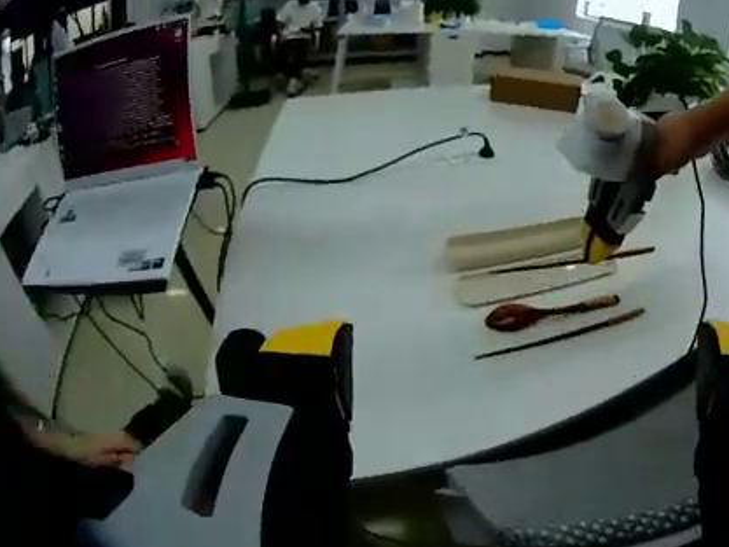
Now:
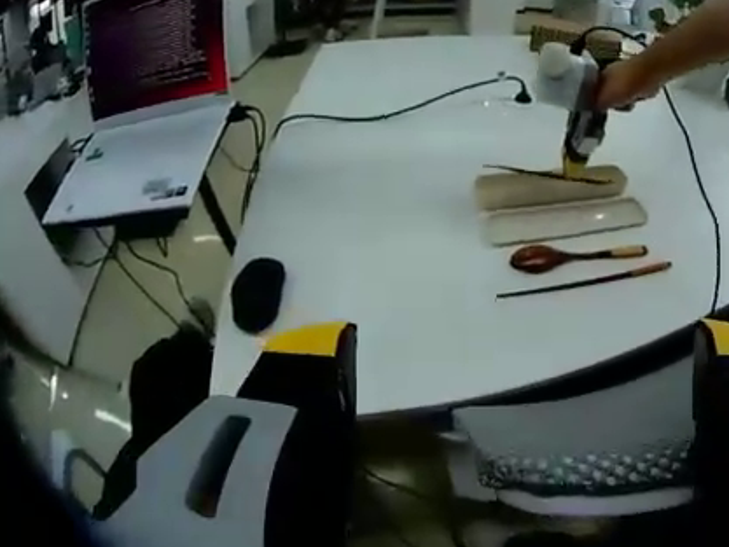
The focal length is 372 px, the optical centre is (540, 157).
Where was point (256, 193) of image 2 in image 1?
[231, 260]
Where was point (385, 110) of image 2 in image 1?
[352, 172]
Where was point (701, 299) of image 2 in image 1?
[674, 343]
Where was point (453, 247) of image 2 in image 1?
[429, 310]
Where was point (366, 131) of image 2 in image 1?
[334, 194]
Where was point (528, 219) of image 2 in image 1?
[501, 277]
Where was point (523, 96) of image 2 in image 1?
[486, 151]
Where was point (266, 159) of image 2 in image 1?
[238, 224]
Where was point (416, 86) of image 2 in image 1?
[381, 144]
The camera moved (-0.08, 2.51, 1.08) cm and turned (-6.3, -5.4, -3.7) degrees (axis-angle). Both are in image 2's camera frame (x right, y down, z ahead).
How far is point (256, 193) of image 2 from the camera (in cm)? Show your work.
Match in image 1: (231, 260)
Lens distortion: too large to triangulate
Estimated depth ~ 45.2 cm
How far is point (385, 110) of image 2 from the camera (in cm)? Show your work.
Match in image 1: (352, 172)
Lens distortion: too large to triangulate
Estimated depth ~ 72.5 cm
